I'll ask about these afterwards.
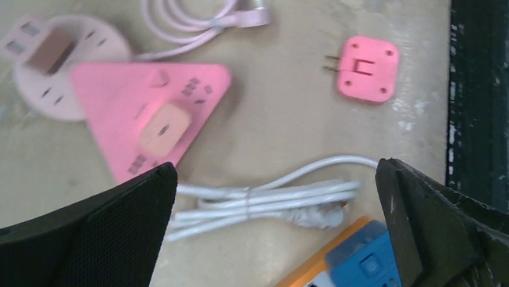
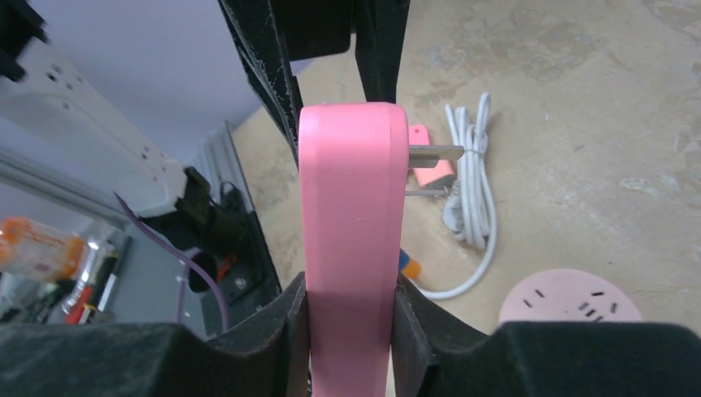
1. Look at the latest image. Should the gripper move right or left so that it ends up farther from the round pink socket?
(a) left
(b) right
a
